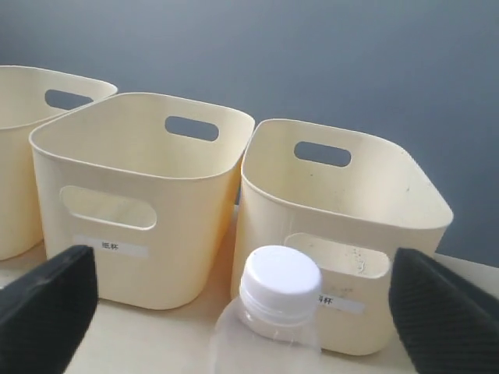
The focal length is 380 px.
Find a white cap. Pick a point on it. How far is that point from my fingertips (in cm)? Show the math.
Where the fingertips would meet: pixel (246, 272), depth ≈ 12.0 cm
White cap: pixel (279, 288), depth ≈ 17.7 cm
Forward = object depth - fingertip depth = 17.7 - 12.0 = 5.7 cm
Right of the fingertips ≈ 1.5 cm
Down from the fingertips ≈ 2.3 cm
Straight-line distance = √(forward² + right² + down²) = √(5.7² + 1.5² + 2.3²) = 6.3 cm
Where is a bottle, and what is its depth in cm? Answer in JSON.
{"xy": [266, 331], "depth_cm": 18.5}
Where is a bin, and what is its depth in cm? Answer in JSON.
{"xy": [136, 190], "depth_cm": 29.2}
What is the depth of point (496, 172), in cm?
75.0
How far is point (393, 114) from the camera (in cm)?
76.1
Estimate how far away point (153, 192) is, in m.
0.291
